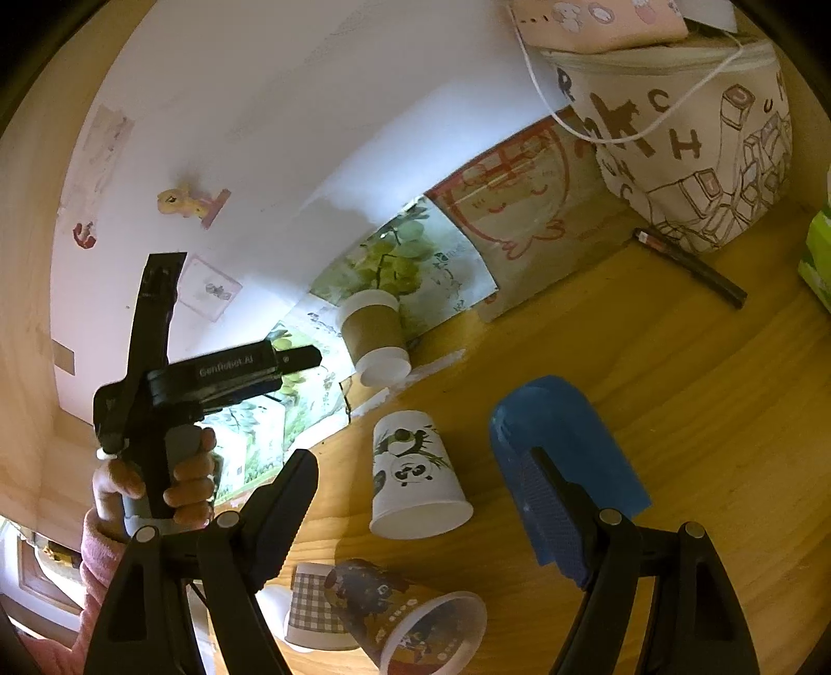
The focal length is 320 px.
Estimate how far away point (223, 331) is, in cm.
34.3
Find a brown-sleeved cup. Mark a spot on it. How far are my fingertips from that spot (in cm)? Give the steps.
Where the fingertips would meet: at (423, 455), depth ≈ 12.9 cm
Brown-sleeved cup: at (374, 336), depth ≈ 29.8 cm
Ahead = object depth - fingertip depth = 29.8 - 12.9 = 16.9 cm
Right of the fingertips ≈ -4.4 cm
Down from the fingertips ≈ -6.5 cm
Total distance = √(ahead² + right² + down²) = √(16.9² + (-4.4)² + (-6.5)²) = 18.6 cm
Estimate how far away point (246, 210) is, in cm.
23.6
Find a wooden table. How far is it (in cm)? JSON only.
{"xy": [691, 394], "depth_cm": 15.6}
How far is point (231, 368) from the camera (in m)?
0.158
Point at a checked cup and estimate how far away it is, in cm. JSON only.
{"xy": [311, 610], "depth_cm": 20.8}
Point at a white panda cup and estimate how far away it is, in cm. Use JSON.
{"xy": [415, 480], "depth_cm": 19.9}
